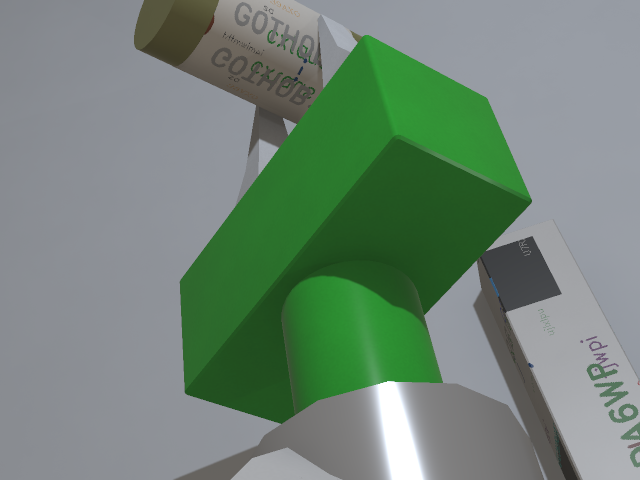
Q: Where along the depth axis is the surface at [451, 244], counting from the camera? (Unit: centimetres)
A: 30.7
Q: Find the depth of the surface at [174, 327]. (Unit: centimetres)
A: 60.9
Q: Depth of the surface at [153, 32] from the viewer? (Unit: centimetres)
A: 38.0
Q: depth from camera for the surface at [185, 466]
(Unit: centimetres)
A: 54.6
Q: Does the gap between the lens and the surface at [348, 434] exceed 55 cm? Return a boolean.
A: False
